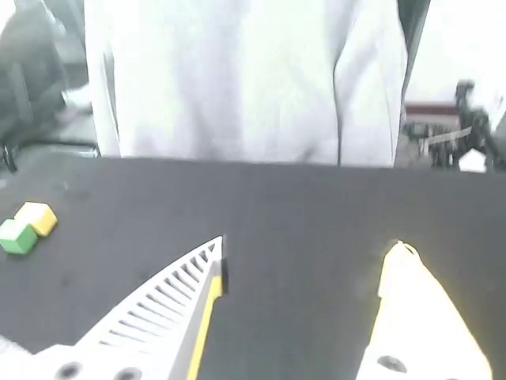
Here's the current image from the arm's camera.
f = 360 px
Tell me: right or left, which way does the small green block at [16, 236] have to move to be centred across the width of the photo?
Answer: Right
Is the small yellow block at [36, 218] narrow enough to fit between fingers that open to 0.026 m? Write 1 for yes and 0 for no.
Answer: 0
Considering only horizontal position, should the small yellow block at [36, 218] be moved right or left to be centred in the frame?
Answer: Right
